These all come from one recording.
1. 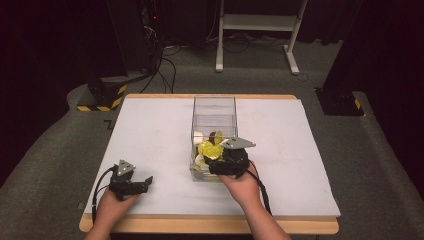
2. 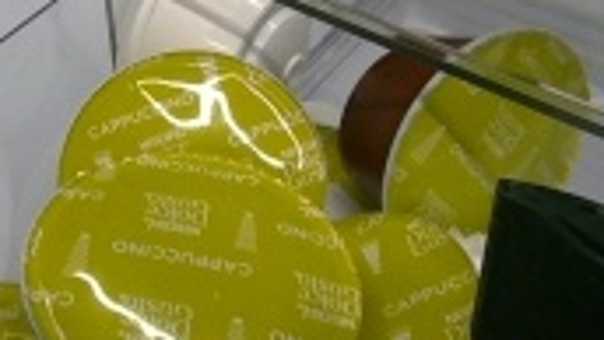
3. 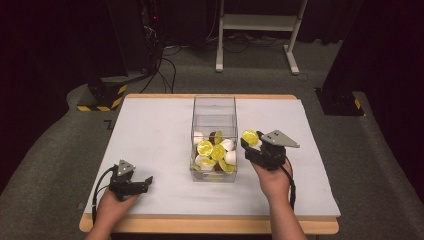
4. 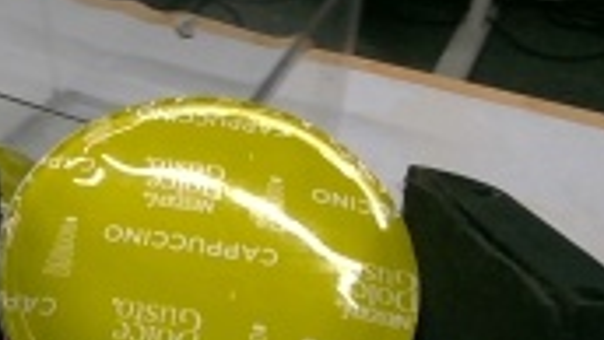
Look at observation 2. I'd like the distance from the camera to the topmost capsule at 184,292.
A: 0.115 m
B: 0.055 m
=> A
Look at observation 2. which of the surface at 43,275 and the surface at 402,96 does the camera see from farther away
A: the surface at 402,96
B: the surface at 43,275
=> A
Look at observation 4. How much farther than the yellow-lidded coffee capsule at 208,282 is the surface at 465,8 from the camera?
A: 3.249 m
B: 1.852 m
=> B
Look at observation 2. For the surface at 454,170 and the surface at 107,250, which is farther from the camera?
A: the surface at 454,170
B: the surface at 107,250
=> A
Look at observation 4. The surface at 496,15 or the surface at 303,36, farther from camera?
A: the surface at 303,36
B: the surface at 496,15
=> B
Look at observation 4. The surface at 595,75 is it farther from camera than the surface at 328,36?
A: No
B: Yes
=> B
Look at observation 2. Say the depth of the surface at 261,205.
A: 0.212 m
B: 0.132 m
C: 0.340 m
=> B
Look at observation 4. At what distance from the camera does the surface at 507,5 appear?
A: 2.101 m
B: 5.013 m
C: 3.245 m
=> A
